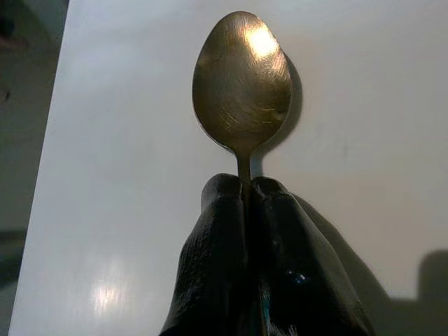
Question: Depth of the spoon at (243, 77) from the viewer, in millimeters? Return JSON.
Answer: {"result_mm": 118}

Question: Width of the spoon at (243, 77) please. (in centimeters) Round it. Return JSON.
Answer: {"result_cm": 5}

